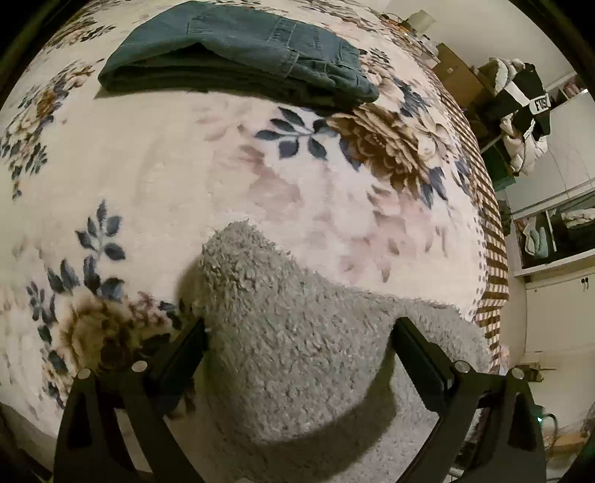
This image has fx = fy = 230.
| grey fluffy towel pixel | (x=298, y=346) |
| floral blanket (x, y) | (x=149, y=167) |
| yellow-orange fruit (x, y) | Not in this picture |
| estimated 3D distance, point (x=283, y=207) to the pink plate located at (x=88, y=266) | Not in the image |
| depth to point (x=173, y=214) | 15.7 cm |
